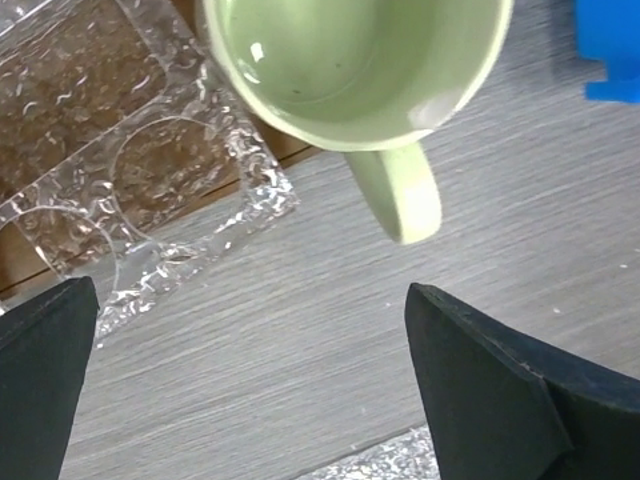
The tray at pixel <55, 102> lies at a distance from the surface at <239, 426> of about 20.6 cm.
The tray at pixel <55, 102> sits 16.2 cm from the camera.
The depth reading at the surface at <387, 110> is 19.3 cm.
